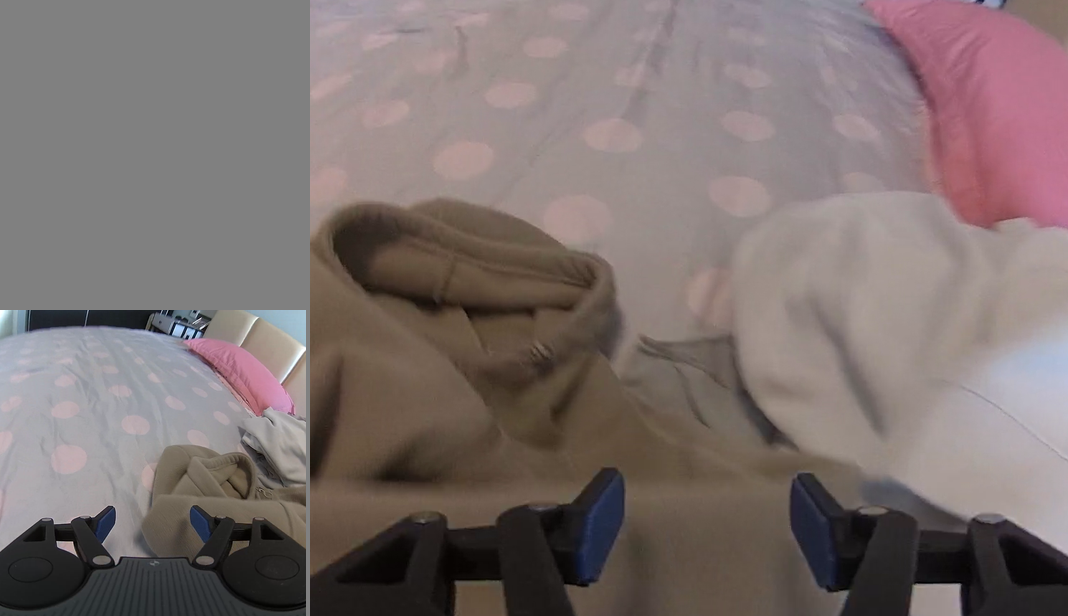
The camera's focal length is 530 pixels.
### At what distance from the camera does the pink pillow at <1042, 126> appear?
64.4 centimeters from the camera.

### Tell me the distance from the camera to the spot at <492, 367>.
Looks like 41.6 centimeters.

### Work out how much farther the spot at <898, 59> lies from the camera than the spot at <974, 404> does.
The spot at <898, 59> is 76.1 centimeters farther back.

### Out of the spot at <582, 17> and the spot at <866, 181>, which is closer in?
The spot at <866, 181> is the nearer one.

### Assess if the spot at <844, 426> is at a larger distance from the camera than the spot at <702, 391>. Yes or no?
No

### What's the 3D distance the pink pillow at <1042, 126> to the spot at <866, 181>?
~30.6 centimeters

